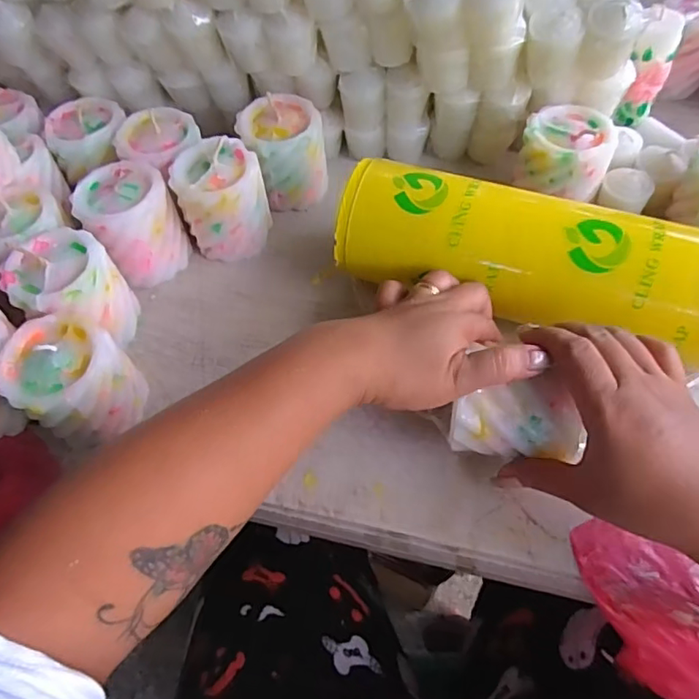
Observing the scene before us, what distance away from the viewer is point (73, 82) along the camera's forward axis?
0.491 meters

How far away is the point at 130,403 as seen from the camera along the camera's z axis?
37.7cm

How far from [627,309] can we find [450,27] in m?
0.221

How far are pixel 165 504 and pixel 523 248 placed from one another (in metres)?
0.258

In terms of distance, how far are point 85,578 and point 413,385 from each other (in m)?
0.177

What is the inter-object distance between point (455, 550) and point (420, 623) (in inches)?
28.30

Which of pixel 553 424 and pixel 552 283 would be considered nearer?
pixel 553 424

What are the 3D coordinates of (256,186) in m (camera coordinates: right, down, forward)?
(-0.071, -0.125, 0.426)

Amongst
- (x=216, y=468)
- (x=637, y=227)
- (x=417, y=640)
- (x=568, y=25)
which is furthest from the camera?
(x=417, y=640)

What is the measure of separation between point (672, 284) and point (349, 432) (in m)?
0.219

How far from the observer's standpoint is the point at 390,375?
29.6 centimetres

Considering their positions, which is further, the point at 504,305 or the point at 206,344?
the point at 206,344

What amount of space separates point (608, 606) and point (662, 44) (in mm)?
420

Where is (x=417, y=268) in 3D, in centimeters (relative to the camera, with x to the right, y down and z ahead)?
(4.6, -5.5, 37.8)

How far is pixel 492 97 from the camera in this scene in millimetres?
449

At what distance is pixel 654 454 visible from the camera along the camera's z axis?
0.262 m

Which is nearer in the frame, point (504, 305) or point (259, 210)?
point (504, 305)

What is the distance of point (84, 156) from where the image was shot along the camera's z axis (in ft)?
1.514

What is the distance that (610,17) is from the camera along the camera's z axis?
379 millimetres

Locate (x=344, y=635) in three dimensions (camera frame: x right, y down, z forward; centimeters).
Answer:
(-0.4, 23.3, 45.6)

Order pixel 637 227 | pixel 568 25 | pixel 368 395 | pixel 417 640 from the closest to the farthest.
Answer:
pixel 368 395 → pixel 637 227 → pixel 568 25 → pixel 417 640

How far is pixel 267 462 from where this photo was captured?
0.279m

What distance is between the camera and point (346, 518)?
35.4 centimetres
